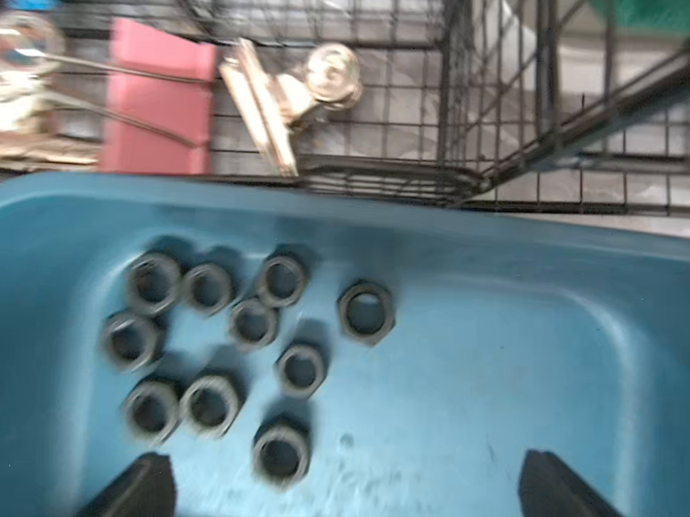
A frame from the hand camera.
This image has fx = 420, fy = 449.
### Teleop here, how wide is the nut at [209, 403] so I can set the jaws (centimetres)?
2.1 cm.

